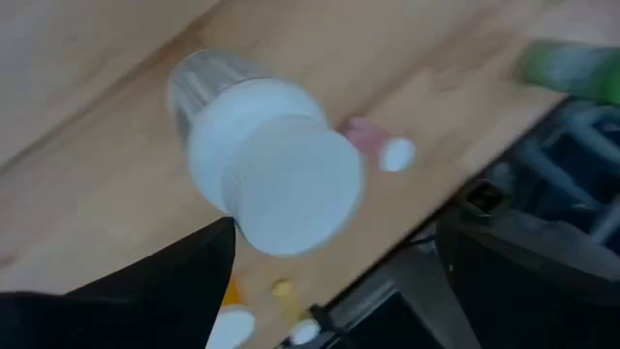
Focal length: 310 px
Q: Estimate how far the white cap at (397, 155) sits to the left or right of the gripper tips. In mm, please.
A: Right: 52 mm
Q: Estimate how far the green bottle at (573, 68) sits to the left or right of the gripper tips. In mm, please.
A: Right: 247 mm
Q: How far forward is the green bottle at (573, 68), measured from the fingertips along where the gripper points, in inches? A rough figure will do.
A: 9 in
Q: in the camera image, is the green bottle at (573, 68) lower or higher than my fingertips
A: Higher
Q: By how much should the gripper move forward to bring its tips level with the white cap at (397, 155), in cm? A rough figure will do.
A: 13 cm
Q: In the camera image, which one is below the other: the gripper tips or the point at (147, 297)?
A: The point at (147, 297)
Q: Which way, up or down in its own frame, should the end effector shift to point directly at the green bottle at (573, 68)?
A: Up
